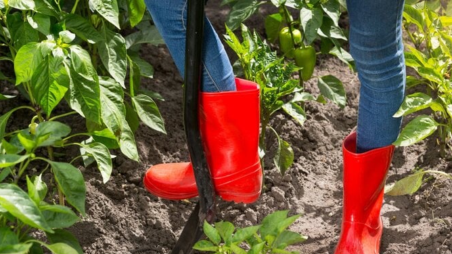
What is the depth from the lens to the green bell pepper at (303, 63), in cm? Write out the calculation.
Edge pixels: (303, 46), (306, 81)
Physical size across the view ≈ 9.1 cm
Size in pixels = √((306 - 303)² + (81 - 46)²) = 35 px
Focal length ≈ 1230 px
Distance = focal length × physical size / size in pixels = 1230 × 9.1 / 35 = 319.8 cm
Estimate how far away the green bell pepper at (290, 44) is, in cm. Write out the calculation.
Edge pixels: (288, 27), (288, 57)
Physical size across the view ≈ 8.0 cm
Size in pixels = 57 - 27 = 30 px
Distance = focal length × physical size / size in pixels = 1230 × 8.0 / 30 = 328.0 cm
